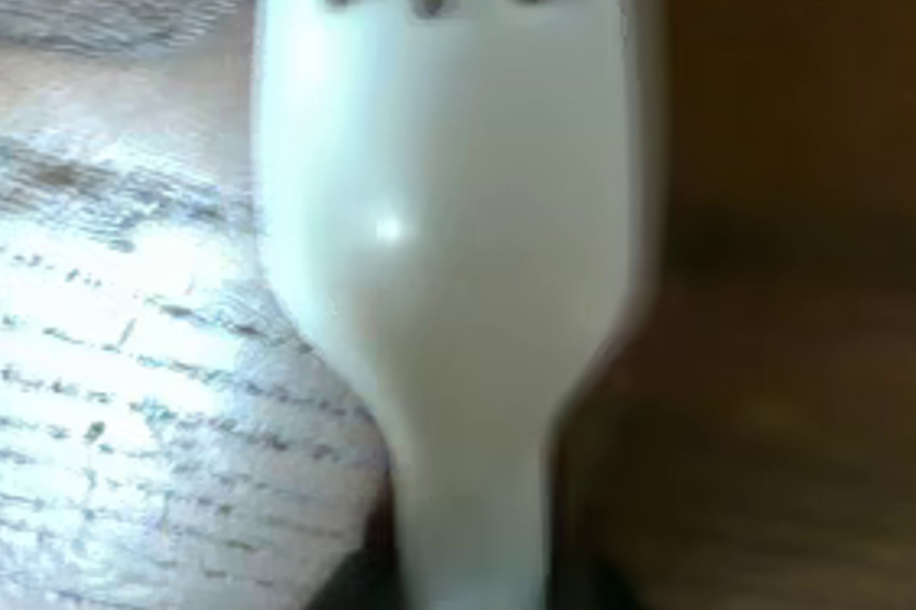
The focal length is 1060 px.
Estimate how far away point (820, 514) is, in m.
0.092
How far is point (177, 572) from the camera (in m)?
0.099
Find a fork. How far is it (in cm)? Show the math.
Location: (456, 206)
Endpoints: (264, 249), (644, 249)
Size in pixels = 644 - 264 = 380 px
Real size ≈ 3.0 cm
Distance from the camera = focal length · real size / size in pixels = 1060 · 3.0 / 380 = 8.4 cm
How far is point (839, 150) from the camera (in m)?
0.080
